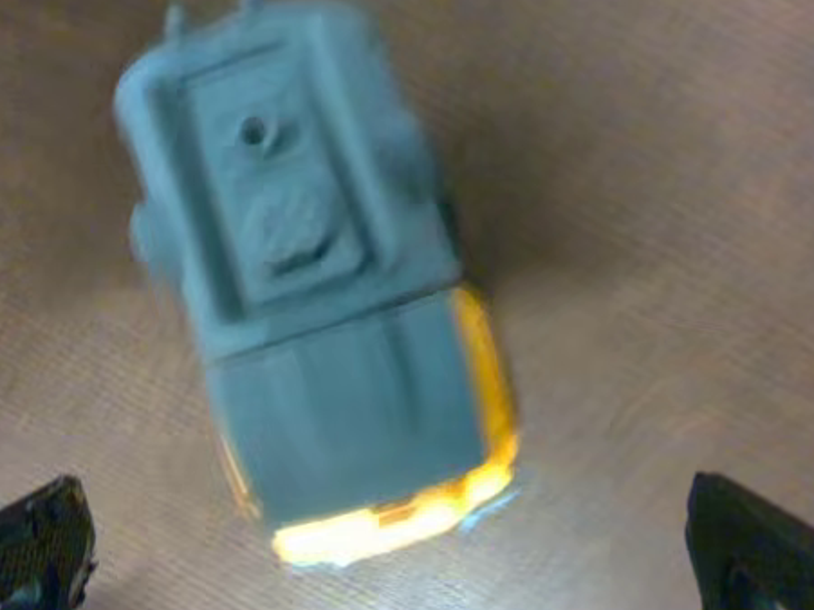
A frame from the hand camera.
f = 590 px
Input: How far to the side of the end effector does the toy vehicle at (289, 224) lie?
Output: left: 1.3 cm
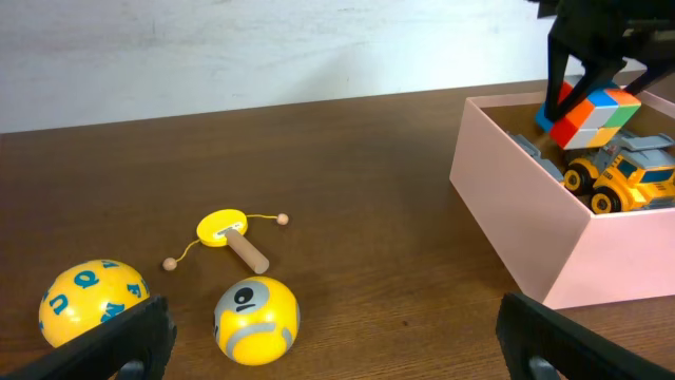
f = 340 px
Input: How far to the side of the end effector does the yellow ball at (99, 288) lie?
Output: left: 15.7 cm
